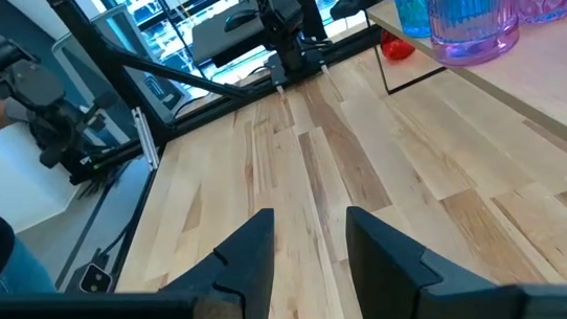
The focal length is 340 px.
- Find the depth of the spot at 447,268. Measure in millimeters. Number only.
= 66
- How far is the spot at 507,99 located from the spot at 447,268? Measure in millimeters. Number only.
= 222
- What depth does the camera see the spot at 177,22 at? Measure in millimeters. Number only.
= 3429
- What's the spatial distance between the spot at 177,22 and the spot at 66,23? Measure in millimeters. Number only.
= 3059
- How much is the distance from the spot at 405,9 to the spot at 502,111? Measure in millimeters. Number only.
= 198
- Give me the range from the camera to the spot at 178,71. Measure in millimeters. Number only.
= 751
